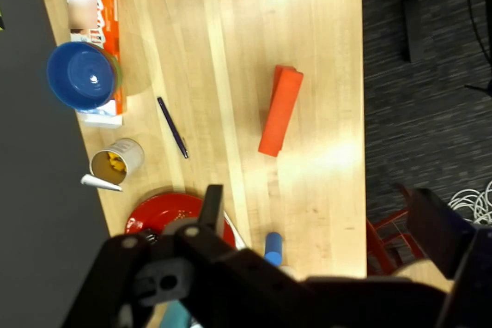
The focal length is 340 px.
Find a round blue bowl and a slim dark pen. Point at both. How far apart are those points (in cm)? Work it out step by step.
Round blue bowl: pixel (85, 75), depth ≈ 65.2 cm
Slim dark pen: pixel (172, 127), depth ≈ 71.0 cm
Gap in the image plane ≈ 17.8 cm
Depth gap = 71.0 - 65.2 = 5.8 cm
Distance = √(gap in the image plane² + depth gap²) = √(17.8² + 5.8²) = 18.7 cm
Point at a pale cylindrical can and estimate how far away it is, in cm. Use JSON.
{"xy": [131, 154], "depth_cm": 69.5}
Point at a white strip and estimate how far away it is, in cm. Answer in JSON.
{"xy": [99, 182], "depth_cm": 65.9}
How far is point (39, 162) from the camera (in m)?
1.908
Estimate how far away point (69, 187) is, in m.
1.941
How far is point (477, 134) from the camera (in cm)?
168.8
